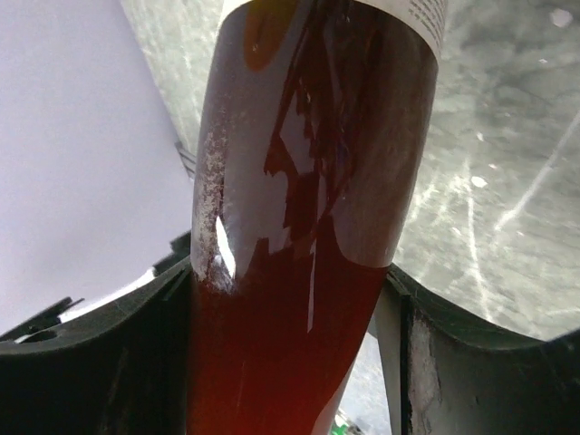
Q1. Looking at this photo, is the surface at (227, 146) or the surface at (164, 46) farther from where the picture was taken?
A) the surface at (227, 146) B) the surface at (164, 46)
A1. B

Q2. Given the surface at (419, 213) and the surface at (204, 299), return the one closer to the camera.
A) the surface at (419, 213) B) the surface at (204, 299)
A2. B

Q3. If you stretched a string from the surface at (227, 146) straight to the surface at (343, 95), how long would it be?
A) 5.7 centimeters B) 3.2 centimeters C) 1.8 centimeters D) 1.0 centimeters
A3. B

